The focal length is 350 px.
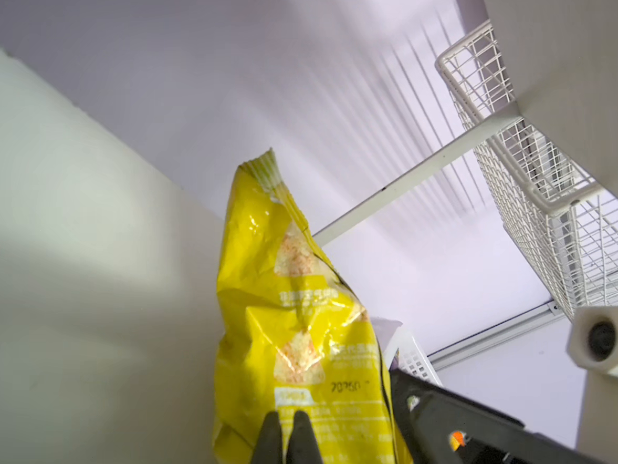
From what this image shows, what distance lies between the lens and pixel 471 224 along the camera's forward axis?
0.50 metres

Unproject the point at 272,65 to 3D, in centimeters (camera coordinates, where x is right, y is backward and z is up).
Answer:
(-2.9, -27.4, 12.1)

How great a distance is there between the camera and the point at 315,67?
0.933 ft

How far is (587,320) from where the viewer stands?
0.647 ft

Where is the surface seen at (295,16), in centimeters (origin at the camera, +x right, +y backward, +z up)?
(-1.0, -25.4, 14.5)

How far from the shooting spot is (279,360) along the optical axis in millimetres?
111

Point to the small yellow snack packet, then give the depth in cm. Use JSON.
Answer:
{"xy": [288, 302], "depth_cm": 11.7}

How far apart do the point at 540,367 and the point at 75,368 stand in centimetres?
87.6

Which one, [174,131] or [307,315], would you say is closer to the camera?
[307,315]

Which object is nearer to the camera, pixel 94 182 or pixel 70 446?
pixel 70 446

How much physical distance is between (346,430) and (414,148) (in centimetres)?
31.3

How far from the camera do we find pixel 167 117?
280 millimetres

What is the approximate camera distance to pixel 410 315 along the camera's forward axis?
667mm

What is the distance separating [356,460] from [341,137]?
276mm

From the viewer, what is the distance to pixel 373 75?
303 mm

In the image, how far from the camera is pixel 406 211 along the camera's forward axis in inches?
17.61

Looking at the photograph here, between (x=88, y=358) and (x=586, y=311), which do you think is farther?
(x=586, y=311)

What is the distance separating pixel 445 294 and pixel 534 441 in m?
0.52
